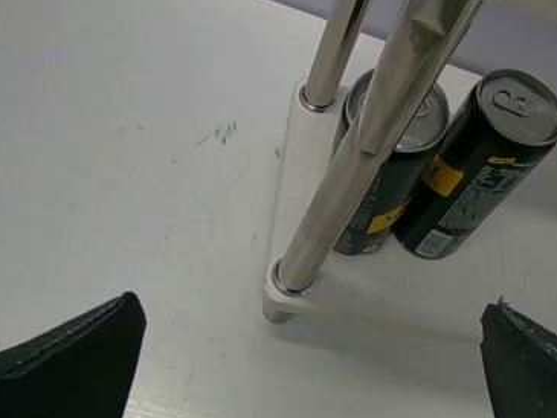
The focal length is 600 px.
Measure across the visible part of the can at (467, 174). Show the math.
True size ≈ 14.6 cm
Edges: (407, 250), (541, 83)
Size in the image = √((541 - 407)² + (250 - 83)²) = 214 px
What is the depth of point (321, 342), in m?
0.466
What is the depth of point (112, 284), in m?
0.443
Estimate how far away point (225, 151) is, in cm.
51.5
